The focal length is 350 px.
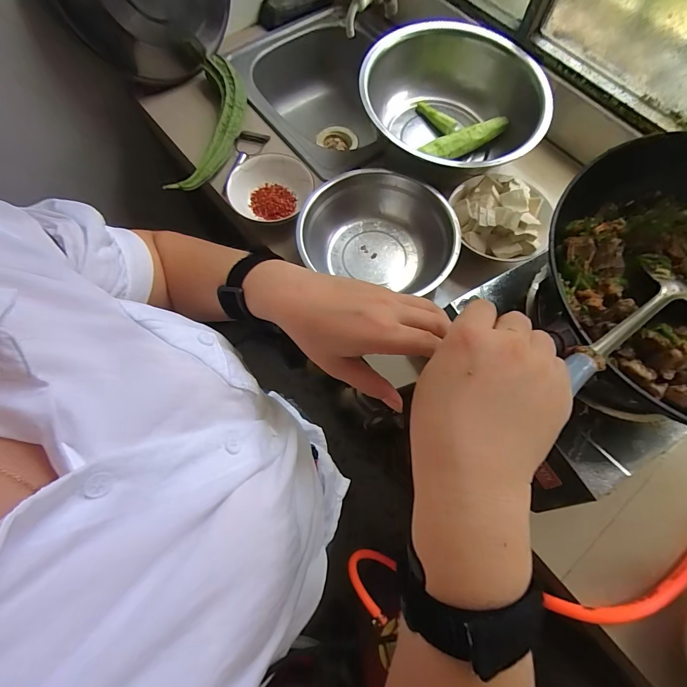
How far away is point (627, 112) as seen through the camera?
0.601m

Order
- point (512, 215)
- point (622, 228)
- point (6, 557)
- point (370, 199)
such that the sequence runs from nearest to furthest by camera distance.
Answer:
1. point (6, 557)
2. point (622, 228)
3. point (512, 215)
4. point (370, 199)

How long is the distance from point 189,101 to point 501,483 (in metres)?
0.899

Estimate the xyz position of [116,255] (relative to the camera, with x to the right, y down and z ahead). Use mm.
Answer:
(-172, -67, 267)

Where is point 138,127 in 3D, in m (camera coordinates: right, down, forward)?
(-0.452, -0.474, 0.777)

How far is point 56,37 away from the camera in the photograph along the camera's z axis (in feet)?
2.074

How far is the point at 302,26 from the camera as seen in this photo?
2.591 ft

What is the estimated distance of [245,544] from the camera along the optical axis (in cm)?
18.5

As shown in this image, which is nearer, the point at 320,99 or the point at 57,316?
the point at 57,316

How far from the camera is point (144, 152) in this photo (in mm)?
847

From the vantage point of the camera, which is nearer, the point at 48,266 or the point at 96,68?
the point at 48,266

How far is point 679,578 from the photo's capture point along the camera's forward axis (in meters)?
0.437

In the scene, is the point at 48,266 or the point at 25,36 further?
the point at 25,36

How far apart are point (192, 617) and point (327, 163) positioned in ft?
2.407

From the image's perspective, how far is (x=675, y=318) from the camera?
42.6 centimetres

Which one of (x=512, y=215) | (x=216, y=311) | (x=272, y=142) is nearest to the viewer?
(x=216, y=311)

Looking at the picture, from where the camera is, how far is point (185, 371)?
0.215 m

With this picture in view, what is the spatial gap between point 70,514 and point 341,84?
102.0cm

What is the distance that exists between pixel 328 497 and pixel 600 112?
0.781 meters

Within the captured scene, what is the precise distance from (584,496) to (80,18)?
3.456ft

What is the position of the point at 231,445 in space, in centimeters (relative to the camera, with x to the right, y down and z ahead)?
(-6.8, 6.1, 21.4)

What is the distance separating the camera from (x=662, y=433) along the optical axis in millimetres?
415

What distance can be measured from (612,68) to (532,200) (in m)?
0.281
